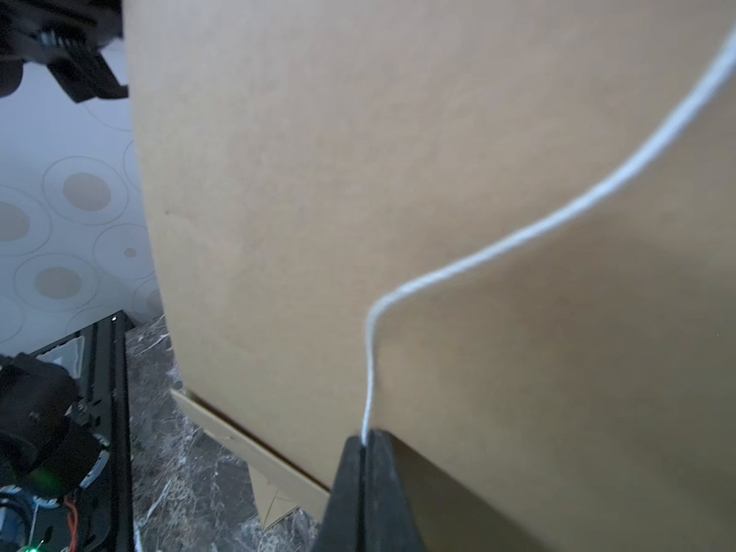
How far away does the surface at (420, 426) sit from the point where this was shot (meters)? 0.082 m
How far from the camera would you say the surface at (88, 512) is (meters)? 0.324 m
From the viewpoint of this shot, is the surface at (16, 193) under 0.74 m away? Yes
Depth estimate for the surface at (37, 482), please. (in meters) 0.302 m
Which is the closer of the two, the surface at (178, 335) or the surface at (341, 494)? The surface at (341, 494)
How far does the surface at (135, 34) lie from the point of view of this shot (meters)? 0.070 m
